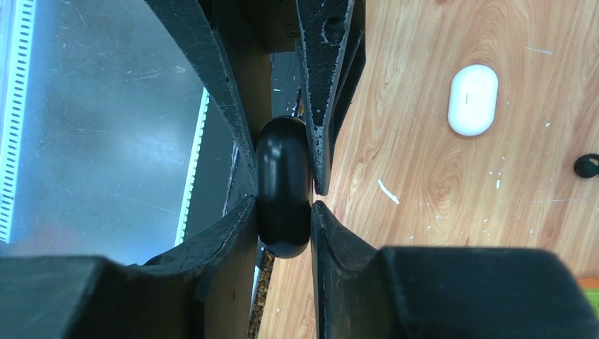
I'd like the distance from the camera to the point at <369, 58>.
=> 332 millimeters
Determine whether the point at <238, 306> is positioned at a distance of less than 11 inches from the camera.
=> yes
